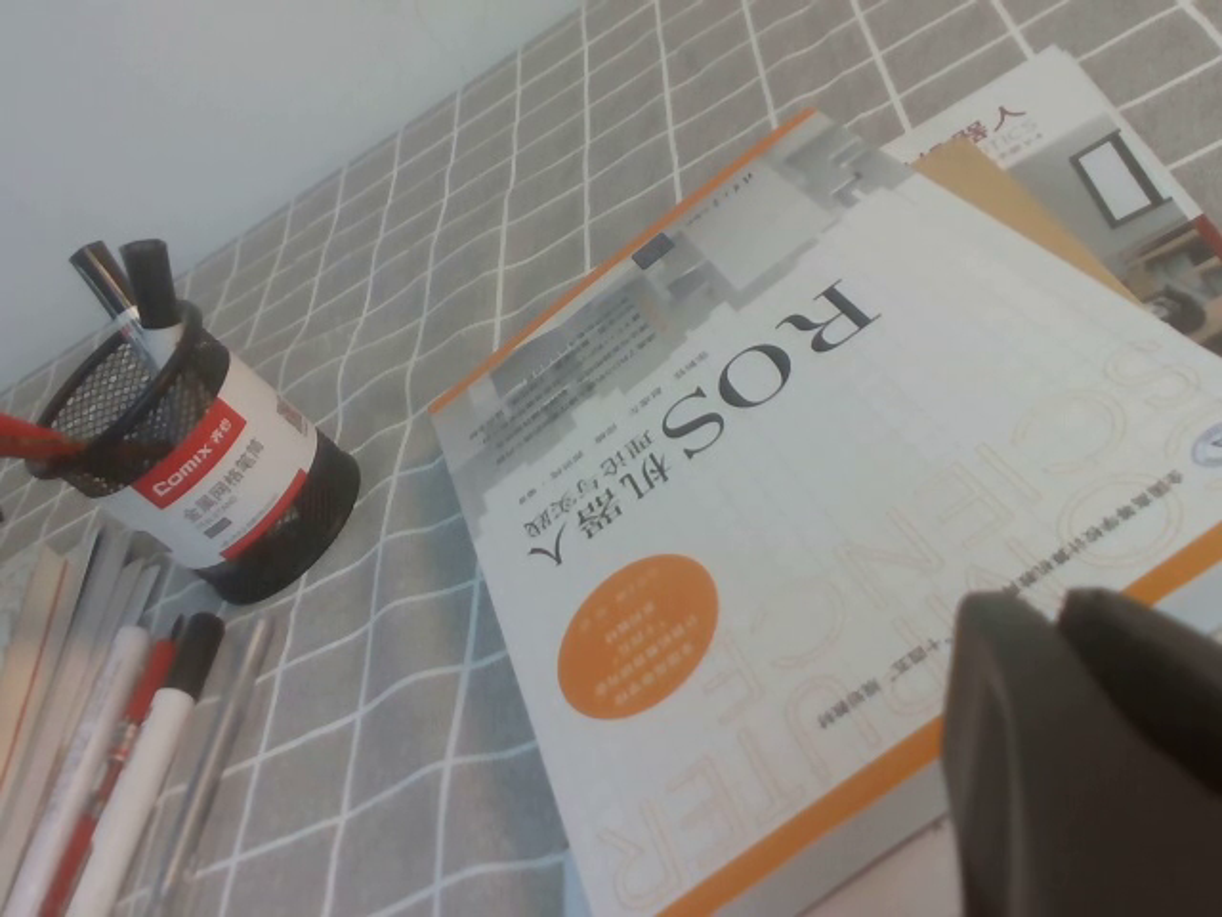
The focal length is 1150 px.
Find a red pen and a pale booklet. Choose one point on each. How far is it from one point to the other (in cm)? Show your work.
Red pen: pixel (73, 858), depth: about 42.1 cm
Pale booklet: pixel (804, 421), depth: about 31.1 cm
Gap in the image plane: about 29.0 cm
Depth gap = 42.1 - 31.1 = 11.0 cm
Straight-line distance = sqrt(gap in the image plane^2 + depth gap^2) = sqrt(29.0^2 + 11.0^2) = 31.0 cm
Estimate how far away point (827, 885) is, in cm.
23.5
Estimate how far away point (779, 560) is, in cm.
28.5
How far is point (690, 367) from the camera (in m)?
0.360
